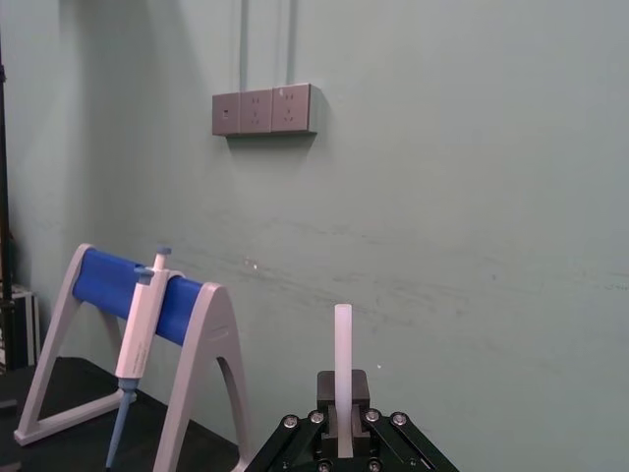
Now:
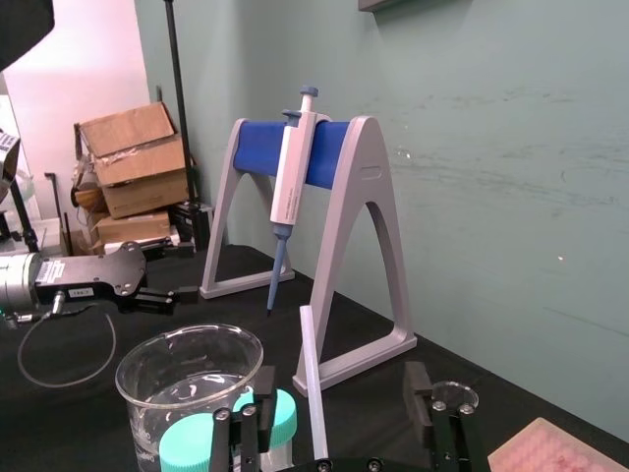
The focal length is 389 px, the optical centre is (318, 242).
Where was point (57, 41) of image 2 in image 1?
out of view
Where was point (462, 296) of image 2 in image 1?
[303, 398]
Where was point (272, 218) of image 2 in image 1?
[118, 372]
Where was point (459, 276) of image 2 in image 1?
[300, 380]
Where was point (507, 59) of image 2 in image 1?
[335, 202]
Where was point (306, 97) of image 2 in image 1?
[159, 256]
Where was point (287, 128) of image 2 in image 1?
[139, 285]
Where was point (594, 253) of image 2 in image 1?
[401, 363]
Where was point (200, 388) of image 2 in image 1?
out of view
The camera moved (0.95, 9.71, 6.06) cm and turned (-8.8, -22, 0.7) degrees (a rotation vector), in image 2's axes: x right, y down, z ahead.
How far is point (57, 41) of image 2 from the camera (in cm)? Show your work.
Same point in image 1: out of view, so can't triangulate
Estimated depth ≈ 196.7 cm
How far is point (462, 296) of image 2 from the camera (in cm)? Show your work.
Same point in image 1: (303, 398)
Lens distortion: small
Without the rotation = (303, 398) rotated by (8.8, 22, -0.7) degrees = (457, 338)
Shift in y = 338 - 296 = 42 px
Pixels from centre = 338 - 242 = 96 px
Depth = (focal length * move down - pixels from centre * move ahead) / shift = (389 * 9.71 - 96 * 6.06) / 42 = (3777.19 - 581.76) / 42 = 3195.43 / 42 = 76.1 cm
